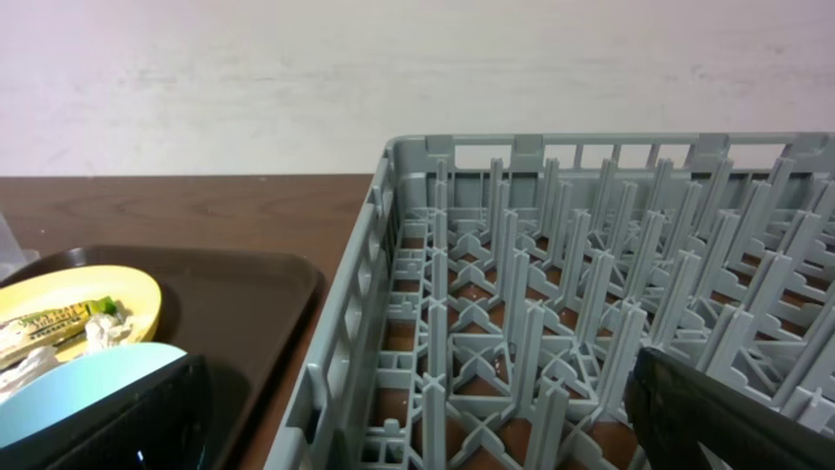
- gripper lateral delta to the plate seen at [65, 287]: Left 31.4 cm
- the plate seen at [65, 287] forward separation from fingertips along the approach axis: 24.8 cm
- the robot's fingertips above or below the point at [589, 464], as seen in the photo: Above
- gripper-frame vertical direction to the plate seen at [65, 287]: Down
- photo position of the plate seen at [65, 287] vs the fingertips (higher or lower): Higher
